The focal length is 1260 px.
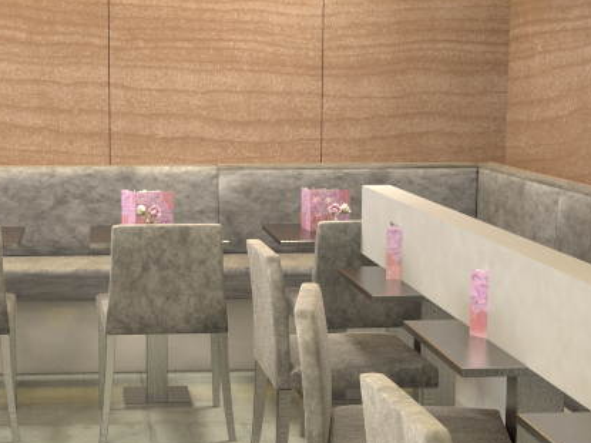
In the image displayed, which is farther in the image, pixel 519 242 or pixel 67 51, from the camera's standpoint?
pixel 67 51

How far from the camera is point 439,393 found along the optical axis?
3.83 m

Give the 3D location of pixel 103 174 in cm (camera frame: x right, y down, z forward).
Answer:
(-84, -21, 548)

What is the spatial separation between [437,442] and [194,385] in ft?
10.9

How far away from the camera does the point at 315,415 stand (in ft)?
9.07

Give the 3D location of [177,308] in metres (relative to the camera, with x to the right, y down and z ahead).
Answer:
(-0.40, 0.30, 4.27)

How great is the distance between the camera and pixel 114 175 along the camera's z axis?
216 inches

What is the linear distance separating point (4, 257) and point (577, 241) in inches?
95.1

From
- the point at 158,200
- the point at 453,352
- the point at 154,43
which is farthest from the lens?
the point at 154,43

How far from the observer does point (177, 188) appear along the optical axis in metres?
5.54

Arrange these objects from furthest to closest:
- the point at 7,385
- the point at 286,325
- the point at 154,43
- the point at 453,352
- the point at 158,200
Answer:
the point at 154,43 > the point at 158,200 > the point at 7,385 > the point at 286,325 > the point at 453,352

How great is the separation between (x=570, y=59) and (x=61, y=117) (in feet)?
7.16

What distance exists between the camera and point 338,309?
173 inches

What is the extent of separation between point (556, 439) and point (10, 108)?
12.7 ft

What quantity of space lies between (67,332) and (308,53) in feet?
5.46

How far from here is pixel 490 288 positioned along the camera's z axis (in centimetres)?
297

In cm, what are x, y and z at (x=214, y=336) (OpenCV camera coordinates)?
(-31, 44, 474)

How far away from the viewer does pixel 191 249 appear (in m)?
4.23

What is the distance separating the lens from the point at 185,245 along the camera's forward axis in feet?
13.9

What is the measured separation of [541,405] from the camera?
2.96 metres

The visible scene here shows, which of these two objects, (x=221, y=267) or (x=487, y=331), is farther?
(x=221, y=267)

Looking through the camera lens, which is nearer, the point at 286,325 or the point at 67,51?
the point at 286,325

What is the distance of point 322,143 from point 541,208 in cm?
121
